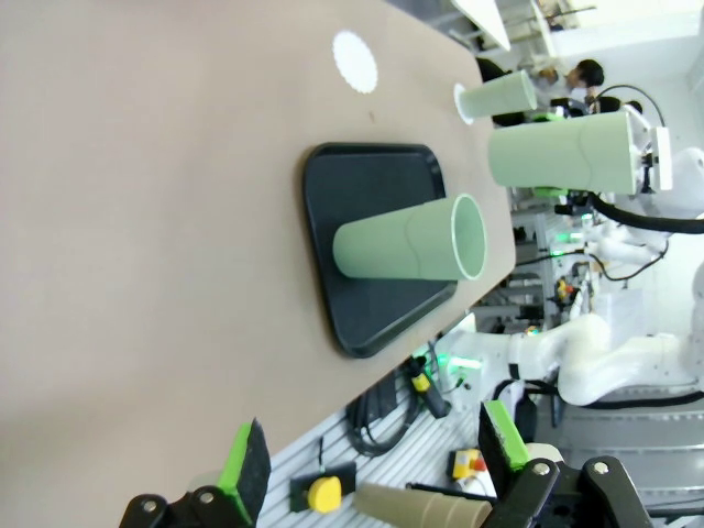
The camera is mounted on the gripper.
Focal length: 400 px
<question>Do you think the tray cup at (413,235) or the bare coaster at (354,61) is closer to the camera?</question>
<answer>The tray cup.</answer>
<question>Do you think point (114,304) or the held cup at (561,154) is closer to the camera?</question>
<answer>Point (114,304).</answer>
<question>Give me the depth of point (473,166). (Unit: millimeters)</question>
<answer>~835 mm.</answer>
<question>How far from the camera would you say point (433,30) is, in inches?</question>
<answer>~29.8 in.</answer>
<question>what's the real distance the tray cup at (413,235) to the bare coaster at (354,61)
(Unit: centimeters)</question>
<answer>~30.7 cm.</answer>
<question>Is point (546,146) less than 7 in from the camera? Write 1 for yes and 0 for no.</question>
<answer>0</answer>
